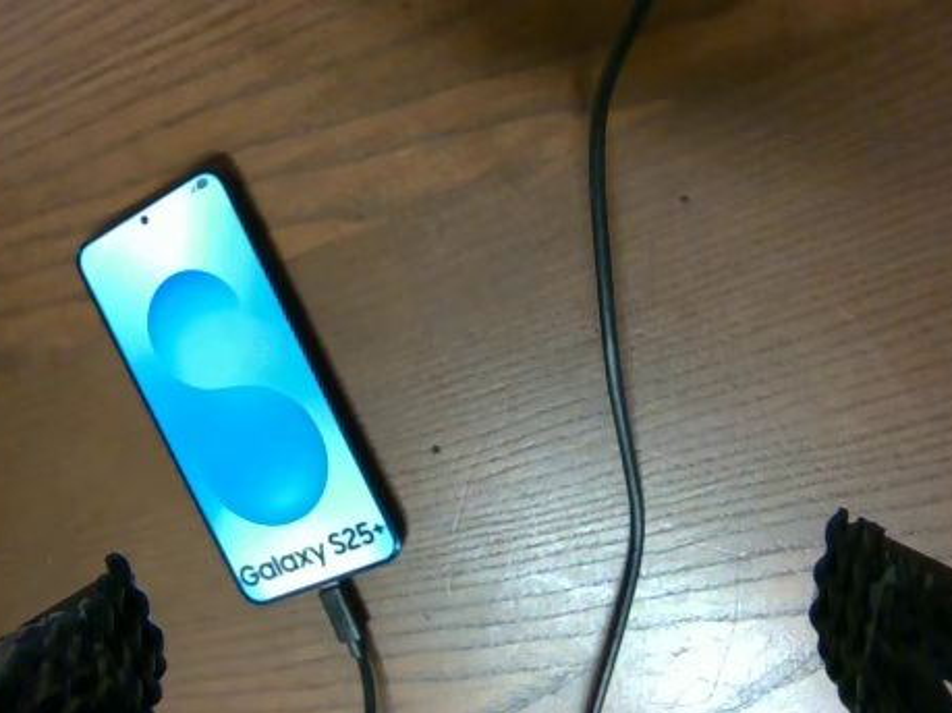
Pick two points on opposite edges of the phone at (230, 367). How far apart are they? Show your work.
True size ≈ 15.6 cm
Edge pixels: (148, 202), (336, 579)
Size in pixels = √((336 - 148)² + (579 - 202)²) = 421 px
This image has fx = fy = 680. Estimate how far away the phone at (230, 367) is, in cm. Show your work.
Distance from the camera = focal length × true size / size in pixels = 680 × 15.6 / 421 = 25.2 cm
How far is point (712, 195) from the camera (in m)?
0.212
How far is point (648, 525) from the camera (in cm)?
23.4
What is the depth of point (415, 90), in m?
0.226
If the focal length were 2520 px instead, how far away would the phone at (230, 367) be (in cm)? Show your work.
Distance from the camera = focal length × true size / size in pixels = 2520 × 15.6 / 421 = 93.4 cm
